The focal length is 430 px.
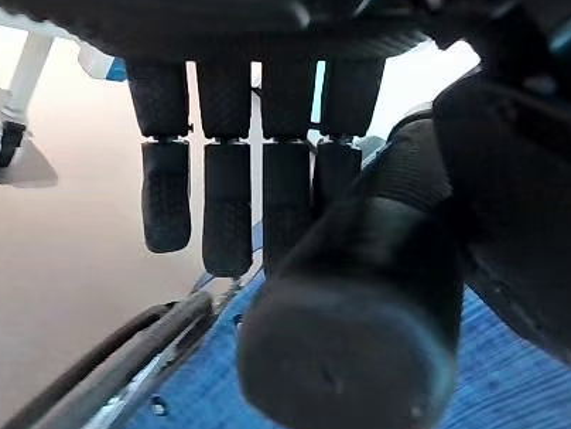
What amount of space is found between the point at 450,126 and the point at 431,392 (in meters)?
0.037

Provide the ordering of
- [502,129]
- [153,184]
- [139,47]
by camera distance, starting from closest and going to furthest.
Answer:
1. [502,129]
2. [139,47]
3. [153,184]

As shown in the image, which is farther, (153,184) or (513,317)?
(153,184)

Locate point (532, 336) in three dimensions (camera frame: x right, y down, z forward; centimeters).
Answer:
(3.8, 1.9, 6.9)

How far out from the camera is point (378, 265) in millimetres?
68

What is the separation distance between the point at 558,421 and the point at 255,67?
0.620 feet

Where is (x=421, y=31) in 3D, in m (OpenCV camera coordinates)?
(0.021, -0.029, 0.068)

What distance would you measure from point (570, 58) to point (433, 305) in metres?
0.036

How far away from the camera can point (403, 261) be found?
69 millimetres

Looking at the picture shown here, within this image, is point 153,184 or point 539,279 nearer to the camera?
point 539,279

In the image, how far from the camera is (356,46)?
2.96 inches

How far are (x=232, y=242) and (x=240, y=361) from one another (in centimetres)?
5.8

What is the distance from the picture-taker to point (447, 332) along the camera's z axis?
6.4 centimetres

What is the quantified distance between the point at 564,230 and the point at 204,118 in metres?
0.092

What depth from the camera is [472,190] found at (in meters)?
0.064

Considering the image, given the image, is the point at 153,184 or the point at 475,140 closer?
the point at 475,140

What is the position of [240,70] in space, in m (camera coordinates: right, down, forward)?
(-0.010, -0.034, 0.099)

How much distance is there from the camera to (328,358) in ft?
0.212

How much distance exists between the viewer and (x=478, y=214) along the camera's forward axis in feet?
0.212

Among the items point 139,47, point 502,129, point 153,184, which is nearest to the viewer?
point 502,129

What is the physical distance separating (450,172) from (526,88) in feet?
0.054

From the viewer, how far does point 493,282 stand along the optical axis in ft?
0.225

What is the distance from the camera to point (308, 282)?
0.066 m
